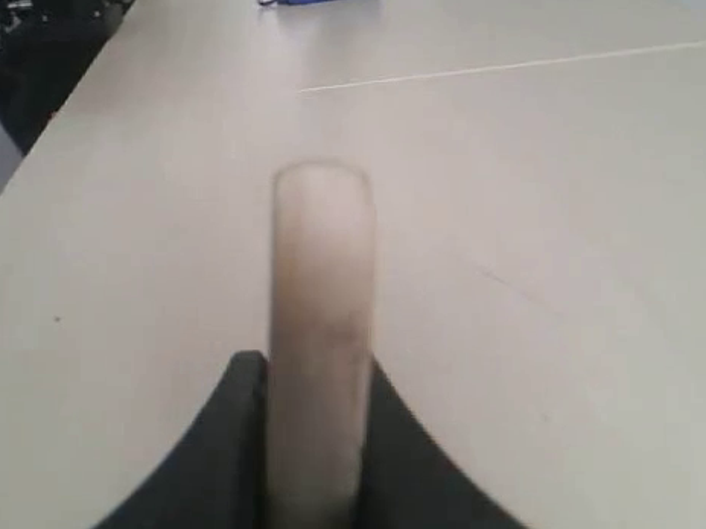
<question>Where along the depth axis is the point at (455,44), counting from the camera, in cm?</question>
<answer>82.0 cm</answer>
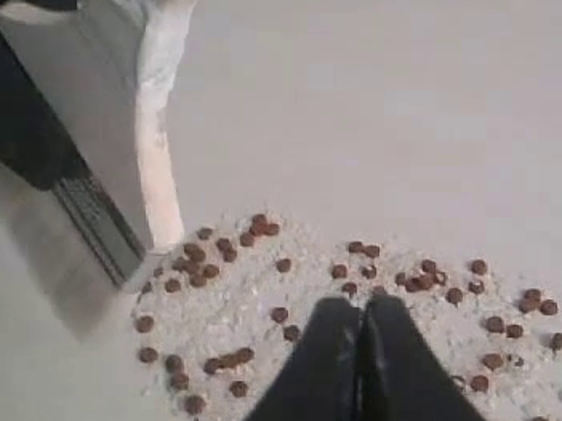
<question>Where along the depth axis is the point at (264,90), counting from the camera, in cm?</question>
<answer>54.9 cm</answer>
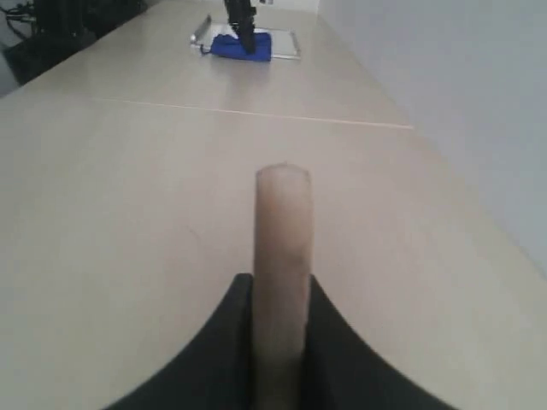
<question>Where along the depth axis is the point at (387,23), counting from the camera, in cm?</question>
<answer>91.8 cm</answer>
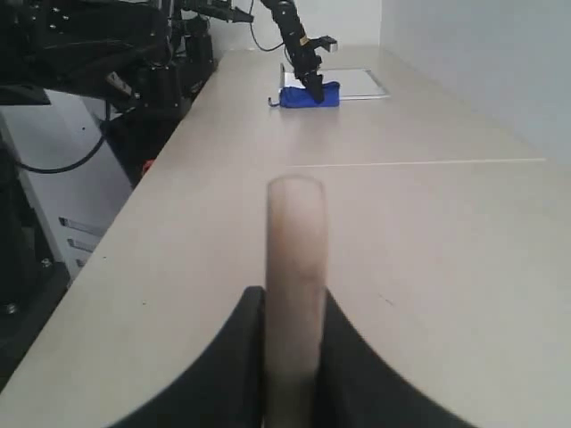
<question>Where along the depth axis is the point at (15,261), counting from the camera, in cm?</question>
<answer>42.0 cm</answer>
